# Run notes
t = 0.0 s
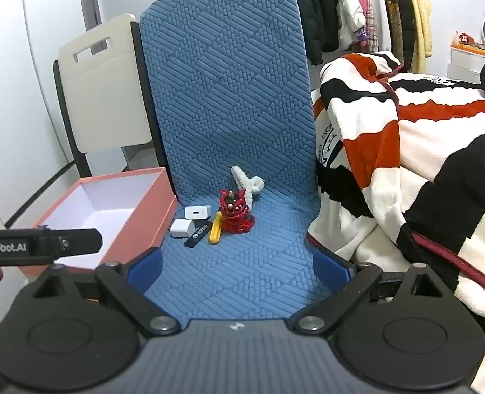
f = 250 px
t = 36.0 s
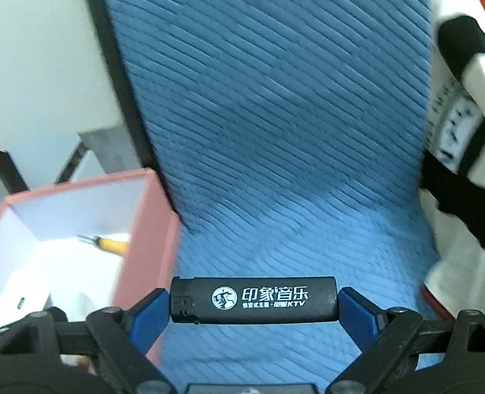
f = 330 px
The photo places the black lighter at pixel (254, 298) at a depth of 13.5 centimetres.
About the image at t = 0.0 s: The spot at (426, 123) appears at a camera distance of 31.2 centimetres.
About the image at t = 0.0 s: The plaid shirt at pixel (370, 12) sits 105.0 centimetres from the camera.
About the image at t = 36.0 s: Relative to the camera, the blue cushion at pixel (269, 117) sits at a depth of 38.9 centimetres.
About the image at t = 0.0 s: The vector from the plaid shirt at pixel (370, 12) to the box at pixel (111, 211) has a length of 163.9 centimetres.
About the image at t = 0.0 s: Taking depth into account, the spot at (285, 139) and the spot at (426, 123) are 29.2 centimetres apart.
